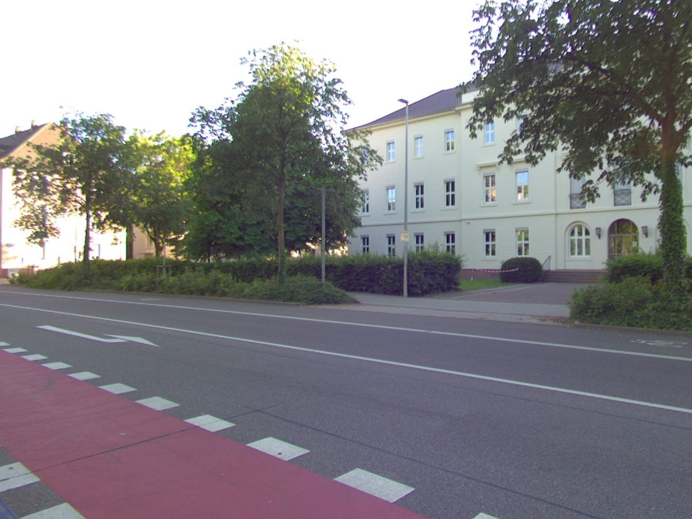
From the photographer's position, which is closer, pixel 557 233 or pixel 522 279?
pixel 522 279

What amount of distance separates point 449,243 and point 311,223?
19.1 m

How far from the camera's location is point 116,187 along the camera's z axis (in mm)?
30495

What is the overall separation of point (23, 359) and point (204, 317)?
251 inches

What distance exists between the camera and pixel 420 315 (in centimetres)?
1502

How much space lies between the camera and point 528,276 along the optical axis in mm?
29358

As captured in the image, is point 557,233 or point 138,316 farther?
point 557,233

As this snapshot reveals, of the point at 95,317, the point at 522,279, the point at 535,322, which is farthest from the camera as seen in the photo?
the point at 522,279

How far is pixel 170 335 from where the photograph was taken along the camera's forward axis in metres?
10.6

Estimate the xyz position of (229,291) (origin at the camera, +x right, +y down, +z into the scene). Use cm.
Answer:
(-513, 139, 2343)

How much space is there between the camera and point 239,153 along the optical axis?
19093mm

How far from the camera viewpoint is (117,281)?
105 ft

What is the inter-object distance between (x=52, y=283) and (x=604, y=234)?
33.9 m

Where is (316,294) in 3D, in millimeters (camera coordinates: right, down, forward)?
(-1029, 1241, 18942)

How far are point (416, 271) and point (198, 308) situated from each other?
9.27m

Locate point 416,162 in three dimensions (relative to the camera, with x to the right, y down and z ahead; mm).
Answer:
(5892, -7893, 42009)

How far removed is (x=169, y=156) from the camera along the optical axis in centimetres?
4575

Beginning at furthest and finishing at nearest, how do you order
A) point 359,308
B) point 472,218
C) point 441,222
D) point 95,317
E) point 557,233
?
point 441,222
point 472,218
point 557,233
point 359,308
point 95,317

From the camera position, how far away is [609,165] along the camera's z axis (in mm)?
12087

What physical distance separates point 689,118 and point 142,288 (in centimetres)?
2445

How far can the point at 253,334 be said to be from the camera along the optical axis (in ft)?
35.0

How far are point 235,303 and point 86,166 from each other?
17.2 metres

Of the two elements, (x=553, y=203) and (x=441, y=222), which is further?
(x=441, y=222)
